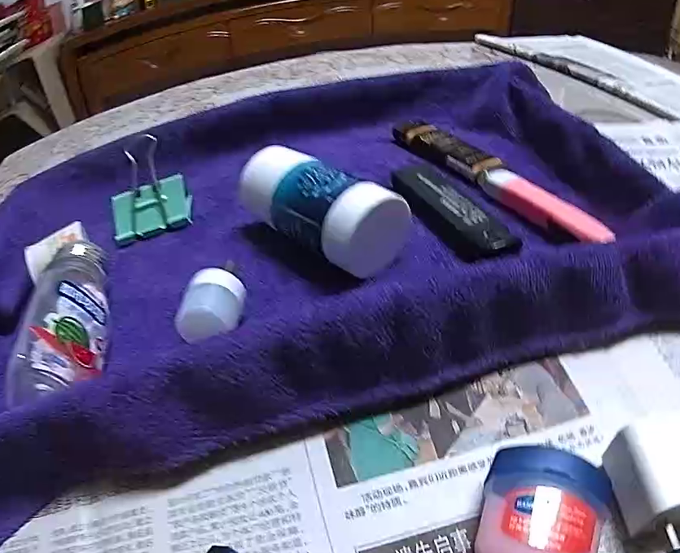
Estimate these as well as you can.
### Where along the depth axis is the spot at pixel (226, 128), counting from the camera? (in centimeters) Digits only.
30.2

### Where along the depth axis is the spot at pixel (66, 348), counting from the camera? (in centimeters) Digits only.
16.3

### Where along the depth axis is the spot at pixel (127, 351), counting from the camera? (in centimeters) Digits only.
19.2

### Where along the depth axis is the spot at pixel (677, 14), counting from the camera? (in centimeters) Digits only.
206.1

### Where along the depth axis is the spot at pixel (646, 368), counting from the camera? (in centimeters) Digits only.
16.0

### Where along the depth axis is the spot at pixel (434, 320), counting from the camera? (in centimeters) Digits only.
15.0

